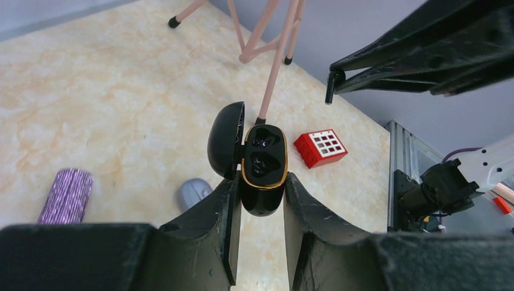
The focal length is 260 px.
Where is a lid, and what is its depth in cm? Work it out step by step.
Location: (225, 136)
Edges: (209, 137), (242, 141)
Size in the image = √((242 − 209)² + (141 − 137)²) = 33 px
True size ≈ 1.6 cm
Distance = focal length × true size ÷ size in the image = 260 × 1.6 ÷ 33 = 12.6 cm
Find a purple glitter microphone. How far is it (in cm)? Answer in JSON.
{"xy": [63, 211], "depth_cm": 26.1}
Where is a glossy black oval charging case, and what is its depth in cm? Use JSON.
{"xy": [261, 156], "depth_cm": 12.9}
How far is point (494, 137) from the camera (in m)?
0.724
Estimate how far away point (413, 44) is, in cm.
17.5
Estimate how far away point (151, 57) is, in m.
0.496
